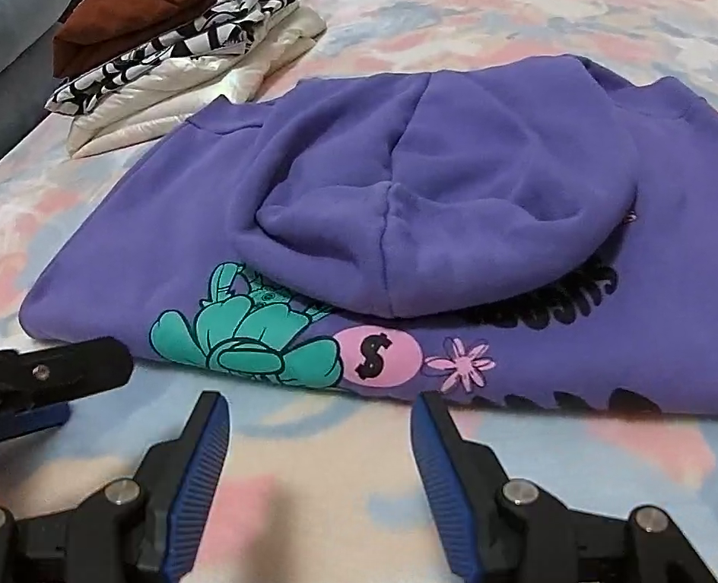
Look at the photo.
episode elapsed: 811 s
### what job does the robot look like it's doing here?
folding or stacking clothes

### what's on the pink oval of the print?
It has a black dollar-sign-like S marking on it.

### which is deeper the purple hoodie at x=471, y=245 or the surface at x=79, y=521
the purple hoodie at x=471, y=245

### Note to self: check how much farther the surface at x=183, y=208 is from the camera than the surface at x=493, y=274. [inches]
5.1 inches

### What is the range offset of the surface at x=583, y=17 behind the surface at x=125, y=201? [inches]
6.7 inches

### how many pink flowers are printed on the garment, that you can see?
just one

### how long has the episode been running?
It's been running for 811 s.

